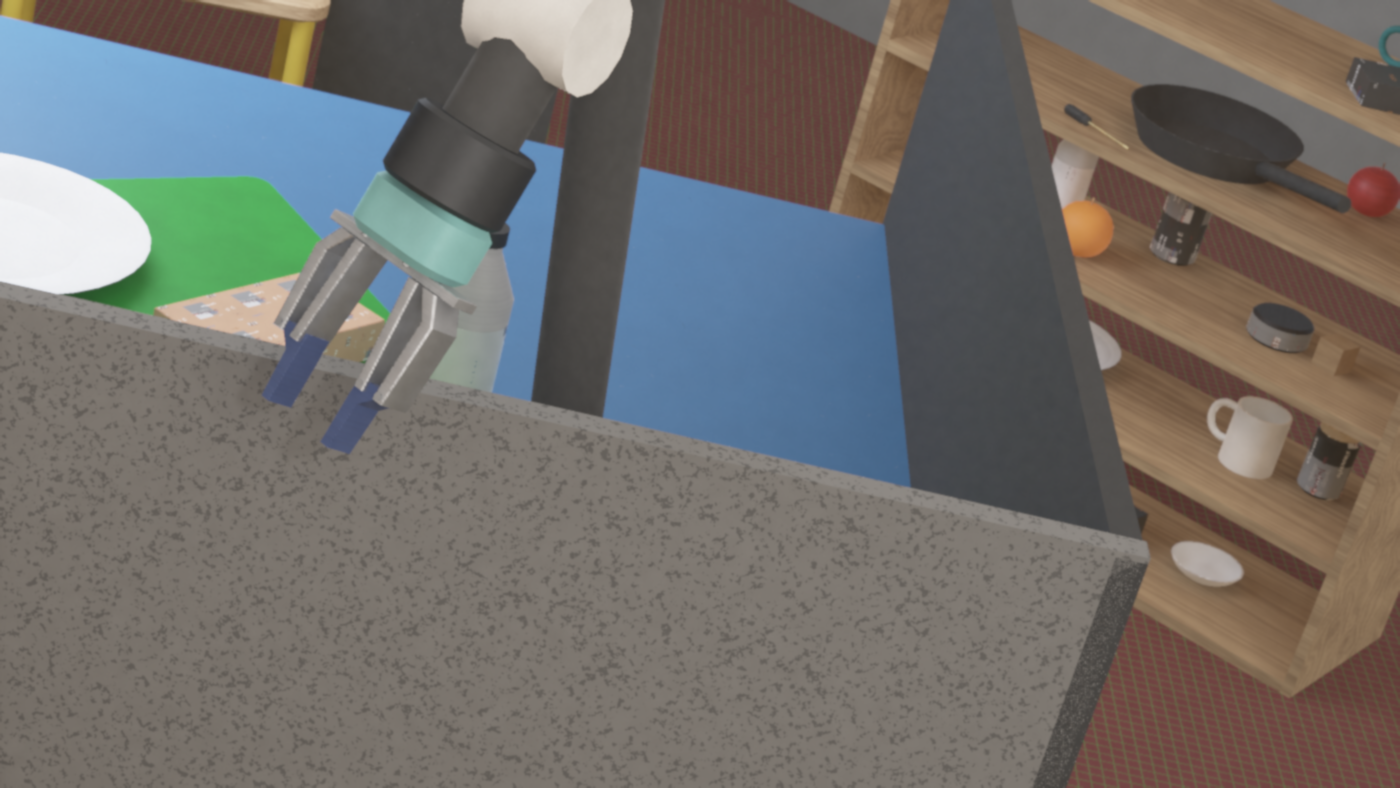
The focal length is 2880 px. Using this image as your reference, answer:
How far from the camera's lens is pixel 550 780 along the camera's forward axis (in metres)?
1.765

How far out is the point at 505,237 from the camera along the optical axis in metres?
2.203

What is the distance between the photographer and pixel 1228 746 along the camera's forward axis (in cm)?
364.9

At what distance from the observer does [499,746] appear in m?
1.754

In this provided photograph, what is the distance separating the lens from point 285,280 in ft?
7.846

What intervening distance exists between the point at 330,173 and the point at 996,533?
117.2 centimetres

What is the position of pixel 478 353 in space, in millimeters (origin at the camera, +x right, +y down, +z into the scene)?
(-171, -31, 2226)

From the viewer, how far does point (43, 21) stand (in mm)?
4778

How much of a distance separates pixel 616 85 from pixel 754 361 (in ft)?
2.970

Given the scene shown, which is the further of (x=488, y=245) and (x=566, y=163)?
(x=566, y=163)

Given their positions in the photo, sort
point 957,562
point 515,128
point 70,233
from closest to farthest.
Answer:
point 515,128 → point 957,562 → point 70,233

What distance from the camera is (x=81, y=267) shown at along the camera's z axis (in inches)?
93.90

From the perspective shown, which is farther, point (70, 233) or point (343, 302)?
point (70, 233)

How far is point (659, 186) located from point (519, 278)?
0.311 meters

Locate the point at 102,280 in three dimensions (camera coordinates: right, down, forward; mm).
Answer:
(-487, -93, 2350)

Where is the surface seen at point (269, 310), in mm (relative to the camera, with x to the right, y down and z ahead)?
(-349, -68, 2337)

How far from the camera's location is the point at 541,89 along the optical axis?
1535mm

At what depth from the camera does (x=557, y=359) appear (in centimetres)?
179.0

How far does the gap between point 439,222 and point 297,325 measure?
10.8cm

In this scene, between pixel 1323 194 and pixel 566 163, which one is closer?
pixel 566 163

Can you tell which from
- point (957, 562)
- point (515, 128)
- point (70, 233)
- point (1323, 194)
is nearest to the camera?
point (515, 128)

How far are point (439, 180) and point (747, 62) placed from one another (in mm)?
3957

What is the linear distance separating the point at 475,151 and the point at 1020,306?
71.2cm
